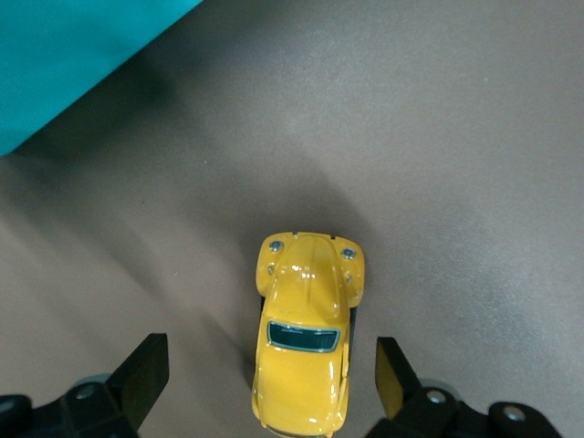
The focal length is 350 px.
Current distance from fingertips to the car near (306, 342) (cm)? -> Roughly 2.5 cm.
